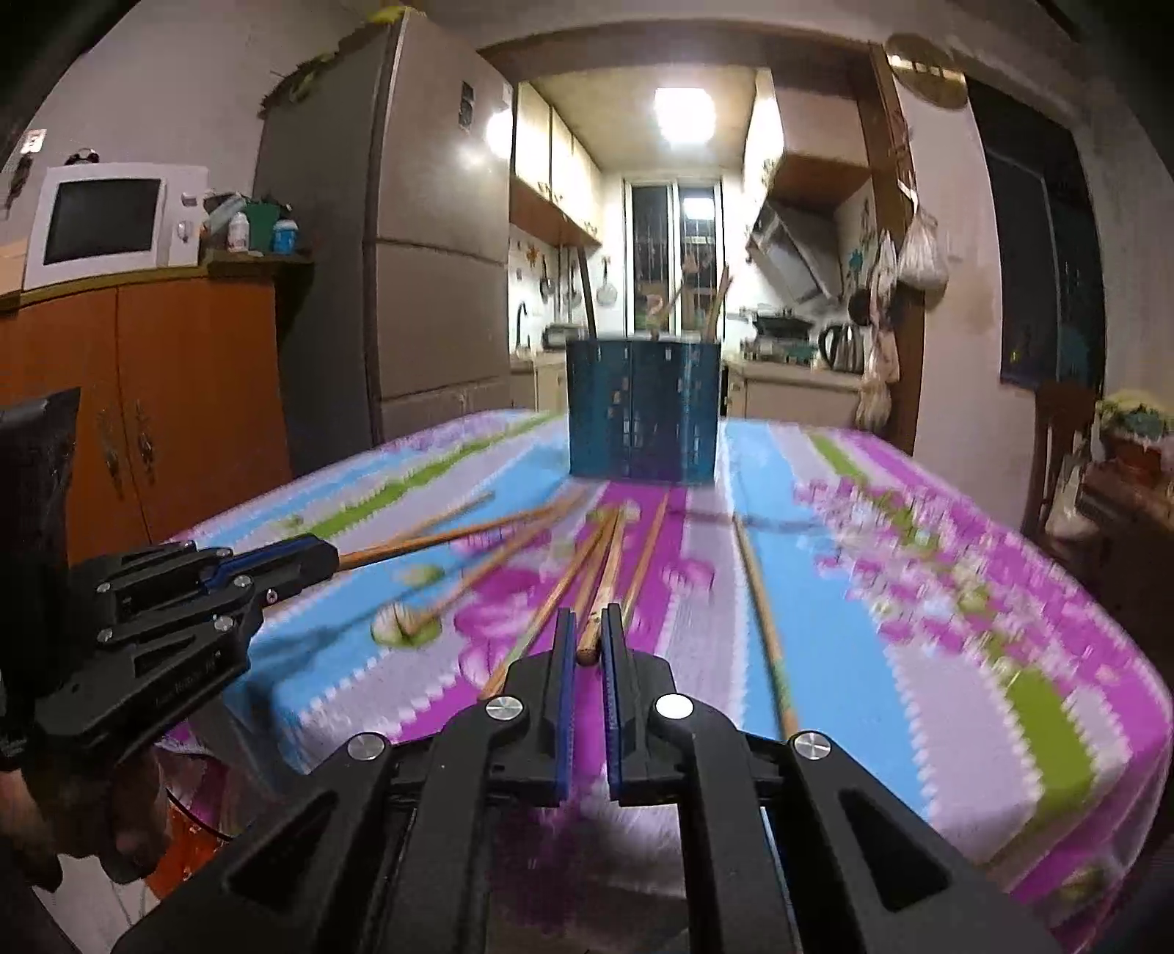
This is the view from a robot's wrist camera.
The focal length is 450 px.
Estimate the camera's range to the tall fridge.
69 centimetres
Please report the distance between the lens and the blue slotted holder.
40 centimetres
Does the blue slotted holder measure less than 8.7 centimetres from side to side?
nope
